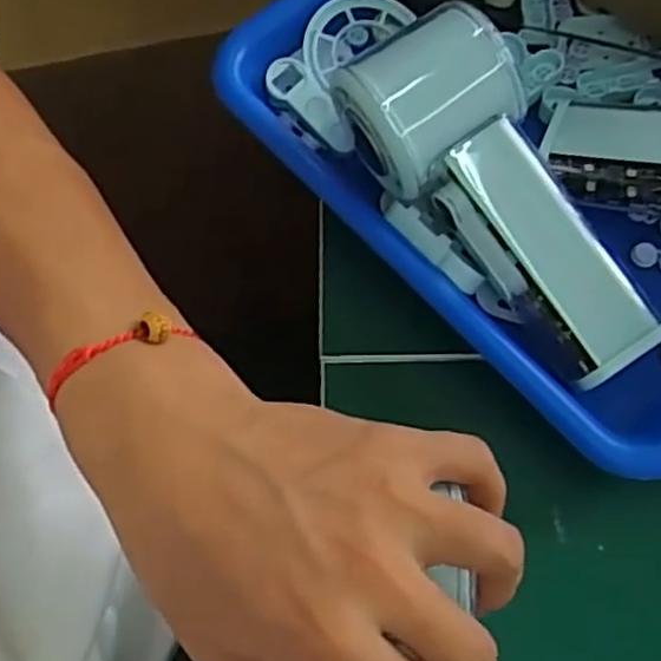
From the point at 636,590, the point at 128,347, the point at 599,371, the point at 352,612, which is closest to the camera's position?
the point at 352,612

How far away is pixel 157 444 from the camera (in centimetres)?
22.2

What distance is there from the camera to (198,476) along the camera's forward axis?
219 millimetres

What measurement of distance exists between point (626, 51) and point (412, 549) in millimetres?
245

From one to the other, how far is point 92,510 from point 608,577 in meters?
0.21

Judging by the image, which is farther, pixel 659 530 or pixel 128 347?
pixel 659 530

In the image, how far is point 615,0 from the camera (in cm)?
34.6

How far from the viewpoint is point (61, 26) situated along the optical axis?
59.9 cm

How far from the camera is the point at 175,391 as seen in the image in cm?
23.0

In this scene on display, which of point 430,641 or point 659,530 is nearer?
point 430,641

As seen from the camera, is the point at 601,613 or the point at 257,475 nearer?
the point at 257,475

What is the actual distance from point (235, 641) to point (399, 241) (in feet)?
0.52

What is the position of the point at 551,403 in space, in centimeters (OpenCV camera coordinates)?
(7.8, 2.5, 27.8)

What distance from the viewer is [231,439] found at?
8.82 inches

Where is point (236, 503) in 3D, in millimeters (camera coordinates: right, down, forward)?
(-25, 47, 215)

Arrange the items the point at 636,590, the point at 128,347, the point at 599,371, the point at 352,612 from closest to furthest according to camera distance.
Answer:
the point at 352,612
the point at 128,347
the point at 599,371
the point at 636,590

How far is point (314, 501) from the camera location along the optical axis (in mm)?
214

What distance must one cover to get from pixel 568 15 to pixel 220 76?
6.30 inches

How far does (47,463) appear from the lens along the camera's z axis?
31.3 cm

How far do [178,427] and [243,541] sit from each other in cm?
3.7

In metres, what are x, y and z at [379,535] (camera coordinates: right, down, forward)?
(0.013, 0.055, 0.213)

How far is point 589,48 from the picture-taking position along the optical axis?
0.34 meters
